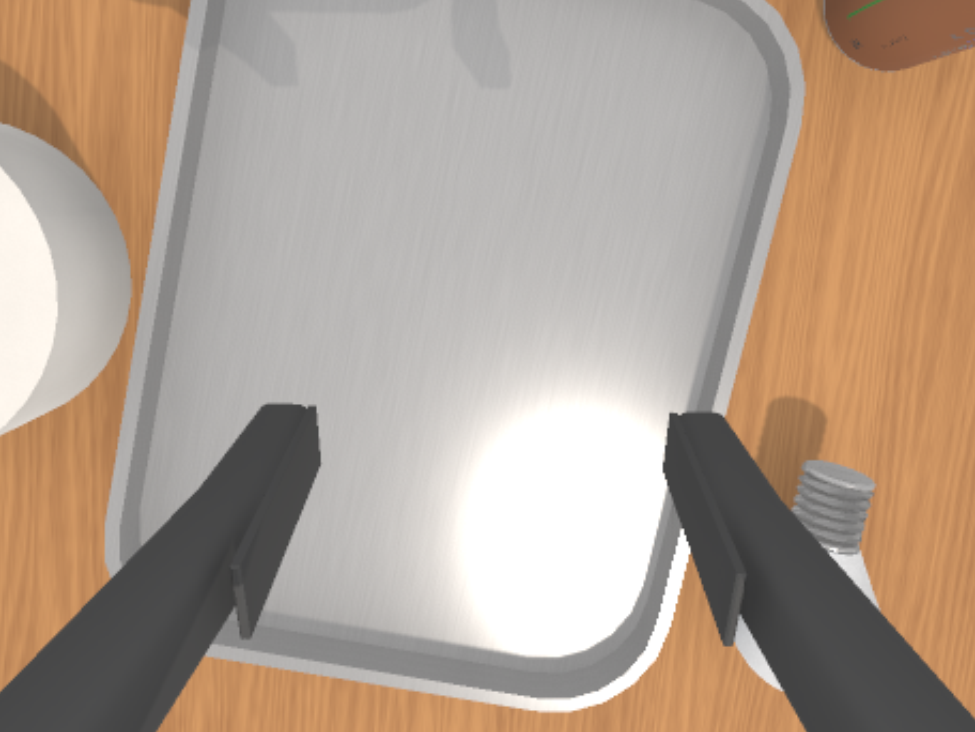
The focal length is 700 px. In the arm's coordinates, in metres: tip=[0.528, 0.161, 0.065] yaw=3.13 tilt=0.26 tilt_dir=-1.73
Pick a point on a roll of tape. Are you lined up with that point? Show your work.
Roll of tape: at (31, 264)
Going straight down, the gripper lands at: (480, 313)
Error right in the image ≈ -0.140 m
Error up in the image ≈ 0.019 m
Image right, in the arm's axes = (cos(yaw), sin(yaw)) = (cos(3.13), sin(3.13)) = (-1.000, 0.012)
Image up, in the arm's axes = (-sin(yaw), cos(yaw)) = (-0.012, -1.000)
Move = error right × image right + error up × image up = -0.140 × (-1.000, 0.012) + 0.019 × (-0.012, -1.000) = (0.140, -0.021) m
Goal = tip + move = (0.528, 0.161) + (0.140, -0.021) = (0.668, 0.140) m
Length of the move = √(0.140² + (-0.021)²) = 0.142 m
Lined up (within 0.02 m)? 0.142 ≥ 0.02, so no
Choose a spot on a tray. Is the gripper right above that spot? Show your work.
Tray: at (454, 277)
Going straight down, the gripper lands at: (480, 313)
Error right in the image ≈ -0.011 m
Error up in the image ≈ 0.014 m
Image right, in the arm's axes = (cos(yaw), sin(yaw)) = (cos(3.13), sin(3.13)) = (-1.000, 0.012)
Image up, in the arm's axes = (-sin(yaw), cos(yaw)) = (-0.012, -1.000)
Move = error right × image right + error up × image up = -0.011 × (-1.000, 0.012) + 0.014 × (-0.012, -1.000) = (0.011, -0.014) m
Goal = tip + move = (0.528, 0.161) + (0.011, -0.014) = (0.539, 0.147) m
Length of the move = √(0.011² + (-0.014)²) = 0.018 m
Lined up (within 0.02 m)? 0.018 < 0.02, so yes
